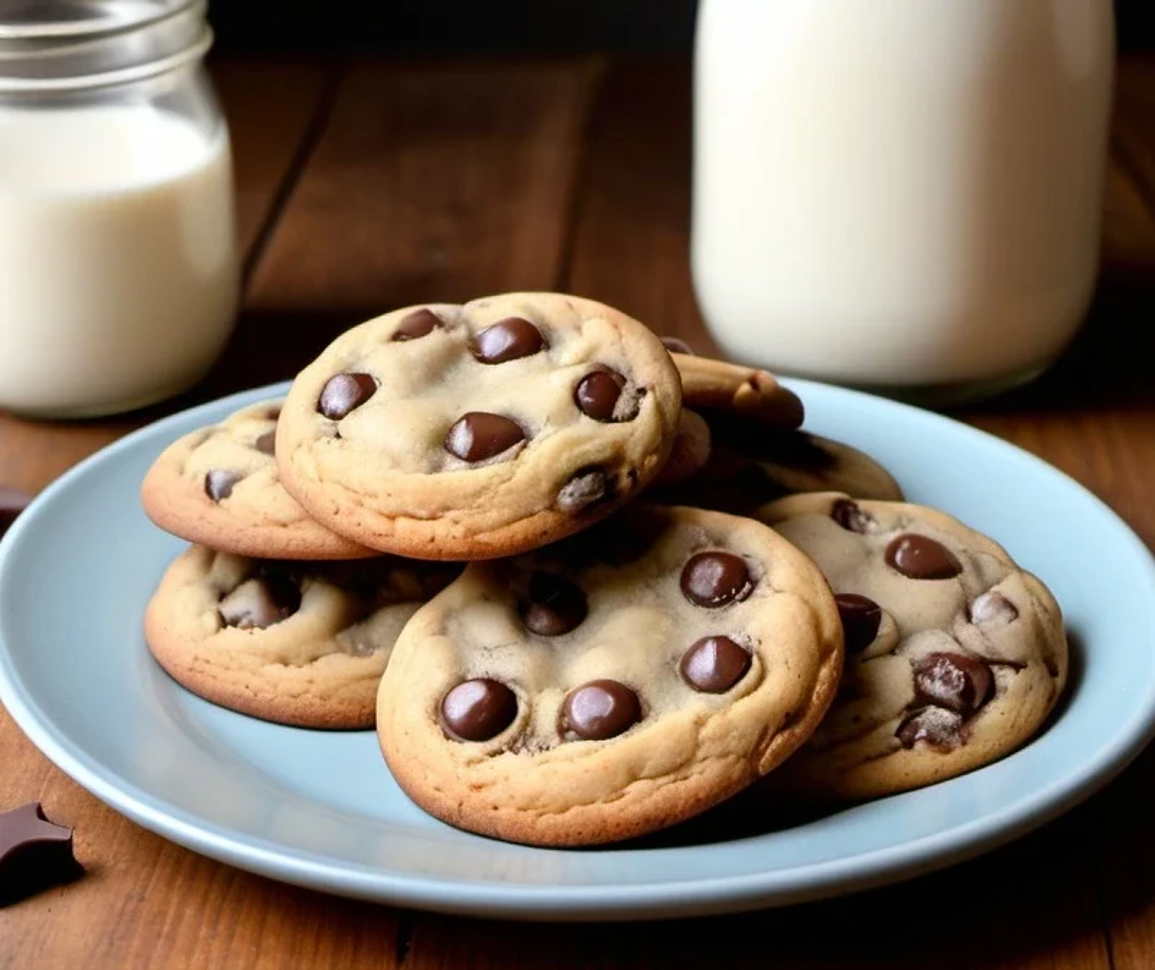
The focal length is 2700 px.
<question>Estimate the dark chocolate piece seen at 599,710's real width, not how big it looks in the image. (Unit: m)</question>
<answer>0.013 m or so.</answer>
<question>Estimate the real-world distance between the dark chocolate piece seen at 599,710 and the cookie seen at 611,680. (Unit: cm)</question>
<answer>Around 0.9 cm, point to point.</answer>
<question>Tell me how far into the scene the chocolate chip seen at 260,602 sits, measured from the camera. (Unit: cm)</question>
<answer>That's 49.8 cm.</answer>
